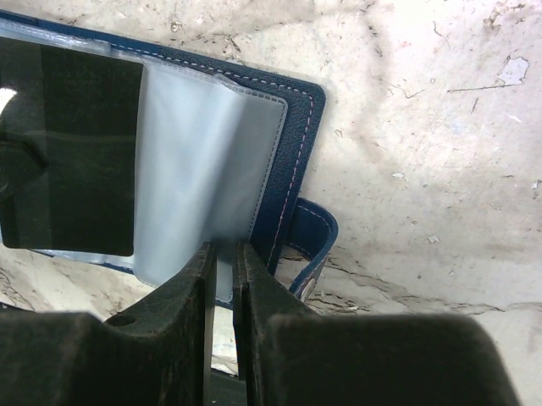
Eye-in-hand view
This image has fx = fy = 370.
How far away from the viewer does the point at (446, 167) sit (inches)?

4.9 in

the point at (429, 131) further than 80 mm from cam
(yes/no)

Yes

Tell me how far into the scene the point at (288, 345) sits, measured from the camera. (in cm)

3.2 cm

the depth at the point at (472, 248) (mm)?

136 mm

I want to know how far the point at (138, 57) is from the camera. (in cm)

12.1 cm

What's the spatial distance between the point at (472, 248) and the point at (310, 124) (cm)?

7.3 cm

